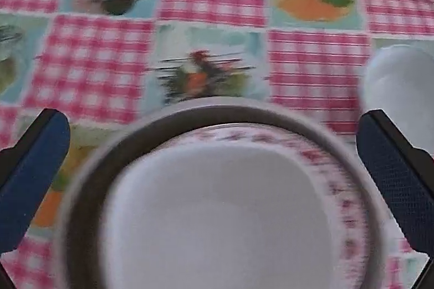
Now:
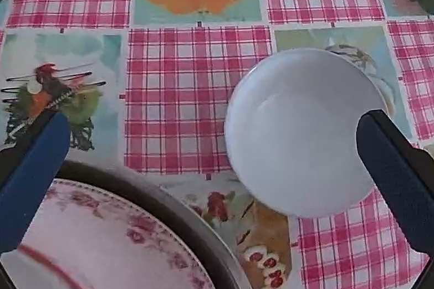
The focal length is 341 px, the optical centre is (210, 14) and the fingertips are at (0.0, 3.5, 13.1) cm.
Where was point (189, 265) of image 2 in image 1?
[343, 190]
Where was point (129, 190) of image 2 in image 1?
[304, 129]
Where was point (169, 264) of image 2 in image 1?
[325, 188]
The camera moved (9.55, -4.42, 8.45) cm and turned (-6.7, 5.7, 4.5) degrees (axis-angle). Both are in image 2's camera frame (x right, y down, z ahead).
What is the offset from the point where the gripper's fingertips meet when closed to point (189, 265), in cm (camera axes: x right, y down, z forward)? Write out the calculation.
In image 1: (343, 190)
Lens distortion: too large to triangulate
Depth by eye ≈ 15.3 cm
Right of the camera ≈ -1.2 cm
Down from the camera ≈ 14.1 cm
Offset = (right, down, depth) − fingertips = (-1.2, 14.1, 15.3) − (0.0, 3.5, 13.1) = (-1.2, 10.6, 2.2) cm
Between the fingers? no
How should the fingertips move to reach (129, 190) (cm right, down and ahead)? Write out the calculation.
In image 1: (304, 129)
Lens distortion: too large to triangulate
Depth by eye ≈ 16.7 cm
Right of the camera ≈ -4.5 cm
Down from the camera ≈ 9.7 cm
Offset = (right, down, depth) − fingertips = (-4.5, 9.7, 16.7) − (0.0, 3.5, 13.1) = (-4.5, 6.2, 3.6) cm
Between the fingers? no
